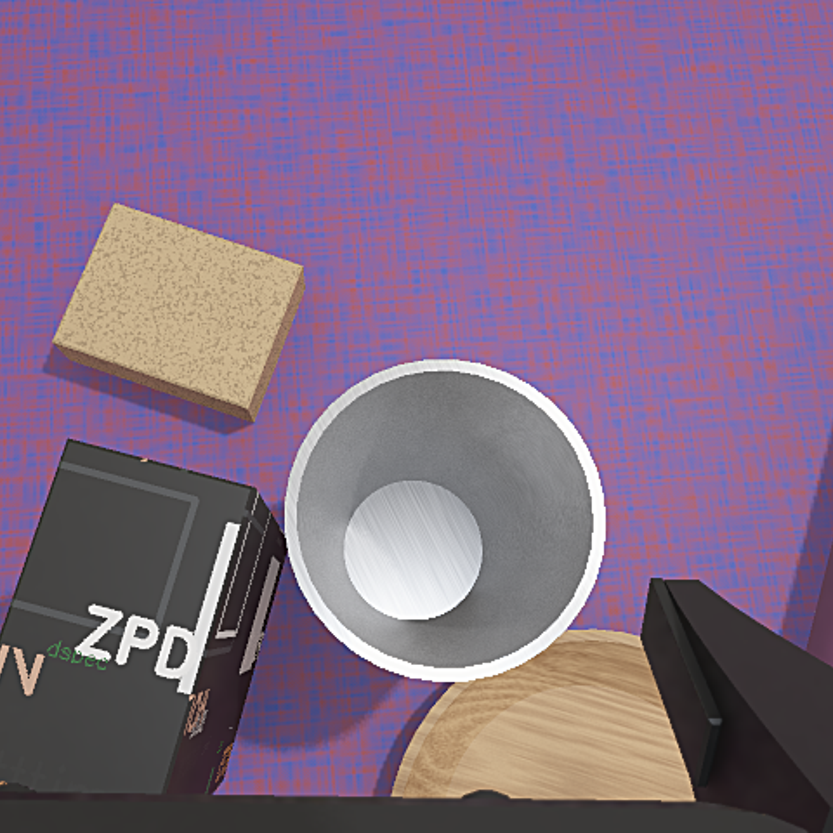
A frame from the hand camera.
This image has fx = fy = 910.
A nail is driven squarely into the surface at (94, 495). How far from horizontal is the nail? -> 90°.
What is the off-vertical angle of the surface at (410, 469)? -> 7°.
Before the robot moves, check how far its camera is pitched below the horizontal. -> 76°.
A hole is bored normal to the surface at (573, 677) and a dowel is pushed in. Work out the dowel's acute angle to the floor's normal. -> 30°.
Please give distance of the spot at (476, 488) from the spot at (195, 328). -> 11.4 cm.
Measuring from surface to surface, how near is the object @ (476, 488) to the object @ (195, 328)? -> 4.5 cm.
